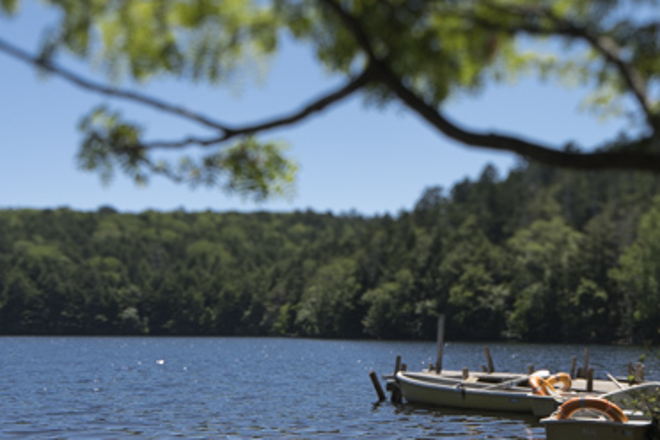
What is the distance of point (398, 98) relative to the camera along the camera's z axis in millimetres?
4343

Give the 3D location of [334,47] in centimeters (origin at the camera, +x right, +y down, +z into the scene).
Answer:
(3, -71, 447)

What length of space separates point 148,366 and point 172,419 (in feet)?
138

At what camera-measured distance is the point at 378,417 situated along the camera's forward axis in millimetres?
31883

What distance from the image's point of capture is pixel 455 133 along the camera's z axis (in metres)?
4.16

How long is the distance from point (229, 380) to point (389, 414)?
2184cm

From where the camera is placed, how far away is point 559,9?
4446mm

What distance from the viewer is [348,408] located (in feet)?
116

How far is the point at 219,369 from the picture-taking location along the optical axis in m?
66.0

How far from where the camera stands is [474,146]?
13.7 feet

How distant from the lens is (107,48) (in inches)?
185

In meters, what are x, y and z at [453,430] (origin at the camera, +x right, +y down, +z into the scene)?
(3.25, 5.54, 27.53)

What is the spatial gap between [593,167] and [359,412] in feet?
99.6

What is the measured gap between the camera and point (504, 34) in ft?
14.4

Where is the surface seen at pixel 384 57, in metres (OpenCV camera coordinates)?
(0.22, -0.64, 4.26)
